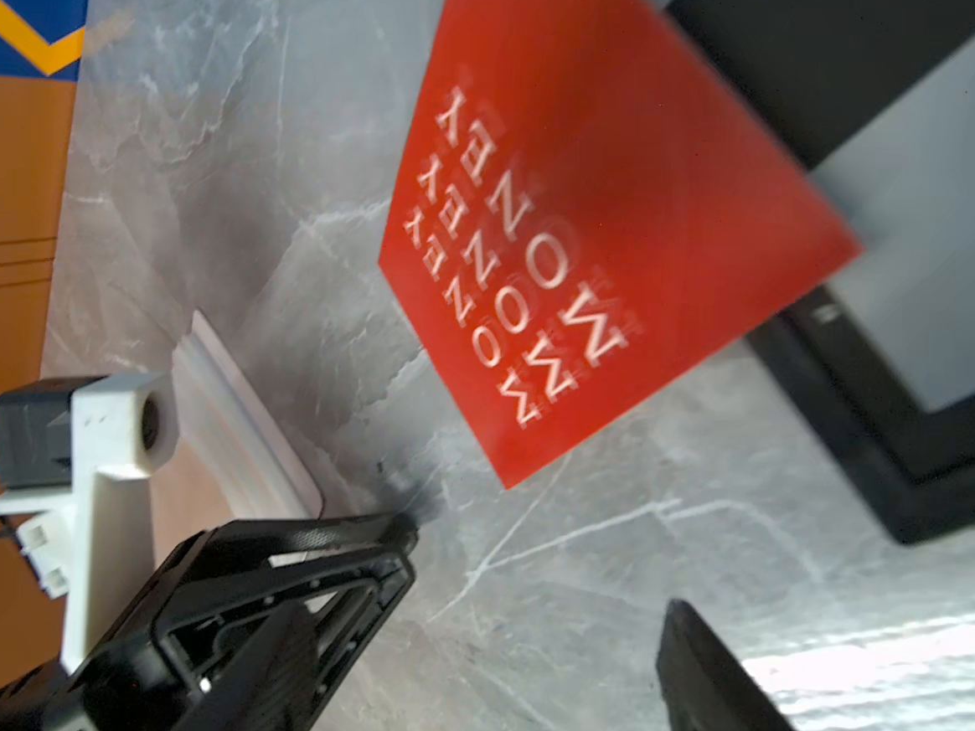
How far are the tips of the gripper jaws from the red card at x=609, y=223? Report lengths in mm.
About 74 millimeters.

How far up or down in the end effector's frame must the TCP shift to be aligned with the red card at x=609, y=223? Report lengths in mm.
52 millimeters up.

